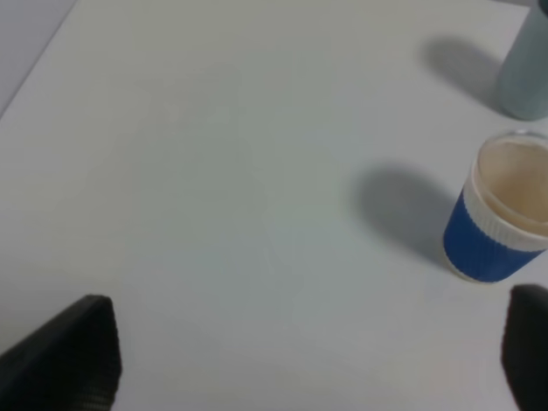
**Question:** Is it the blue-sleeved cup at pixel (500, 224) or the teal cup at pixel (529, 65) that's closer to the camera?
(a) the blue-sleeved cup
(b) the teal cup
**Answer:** (a) the blue-sleeved cup

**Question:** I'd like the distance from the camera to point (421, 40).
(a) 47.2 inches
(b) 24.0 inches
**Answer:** (b) 24.0 inches

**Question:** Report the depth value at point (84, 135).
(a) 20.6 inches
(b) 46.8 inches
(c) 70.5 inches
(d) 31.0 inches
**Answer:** (a) 20.6 inches

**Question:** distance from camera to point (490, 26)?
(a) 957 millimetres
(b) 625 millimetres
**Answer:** (b) 625 millimetres

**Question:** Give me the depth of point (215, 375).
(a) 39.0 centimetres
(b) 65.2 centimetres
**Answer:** (a) 39.0 centimetres

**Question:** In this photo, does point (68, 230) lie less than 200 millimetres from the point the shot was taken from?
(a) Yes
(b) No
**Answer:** (b) No

